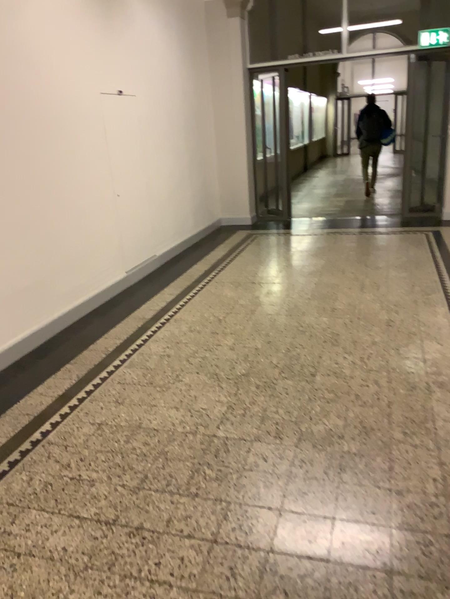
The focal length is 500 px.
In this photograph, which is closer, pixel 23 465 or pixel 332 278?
pixel 23 465

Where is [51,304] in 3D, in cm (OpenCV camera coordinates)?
(-131, 9, 379)

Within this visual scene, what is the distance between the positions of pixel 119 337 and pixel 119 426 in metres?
1.16

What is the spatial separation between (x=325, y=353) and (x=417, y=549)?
1.53m

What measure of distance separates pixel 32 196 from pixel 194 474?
7.83ft

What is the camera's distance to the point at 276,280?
451 cm

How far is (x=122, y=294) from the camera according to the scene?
176 inches

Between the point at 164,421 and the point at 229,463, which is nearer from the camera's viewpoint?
the point at 229,463

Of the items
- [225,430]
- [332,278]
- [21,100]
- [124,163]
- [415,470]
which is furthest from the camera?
[124,163]

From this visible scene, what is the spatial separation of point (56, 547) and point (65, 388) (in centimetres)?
122

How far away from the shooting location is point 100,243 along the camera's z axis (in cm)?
443

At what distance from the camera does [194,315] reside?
3.85m

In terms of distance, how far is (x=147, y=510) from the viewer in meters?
1.92

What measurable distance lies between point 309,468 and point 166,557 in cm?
69

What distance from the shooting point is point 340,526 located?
1.77 m

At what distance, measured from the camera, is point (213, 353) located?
3.21 m

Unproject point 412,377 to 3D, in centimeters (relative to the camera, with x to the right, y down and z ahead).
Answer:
(104, 46, 275)

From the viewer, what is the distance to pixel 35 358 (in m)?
3.35

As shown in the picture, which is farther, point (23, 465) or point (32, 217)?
point (32, 217)

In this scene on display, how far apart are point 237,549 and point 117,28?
4.58m

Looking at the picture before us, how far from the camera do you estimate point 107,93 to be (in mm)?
4465

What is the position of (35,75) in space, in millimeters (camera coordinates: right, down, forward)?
(-1327, -1535, 3490)

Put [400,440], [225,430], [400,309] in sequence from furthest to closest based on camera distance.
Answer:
[400,309] > [225,430] > [400,440]
